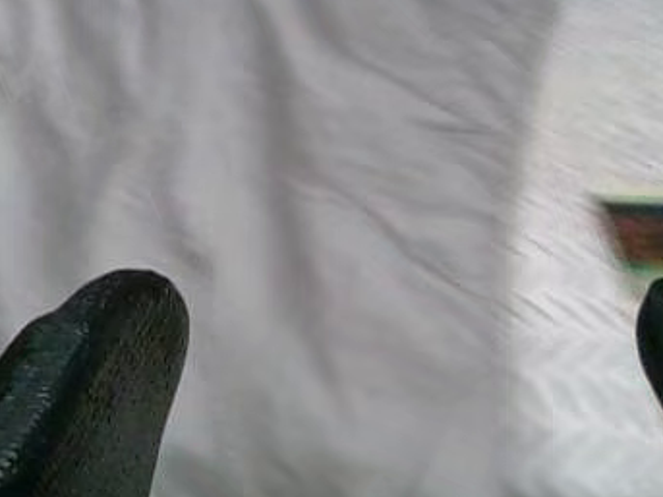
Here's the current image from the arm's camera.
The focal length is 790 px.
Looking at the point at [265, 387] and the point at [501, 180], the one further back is the point at [501, 180].
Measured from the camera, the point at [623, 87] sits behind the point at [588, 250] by 23cm.
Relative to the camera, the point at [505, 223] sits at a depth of 58cm.
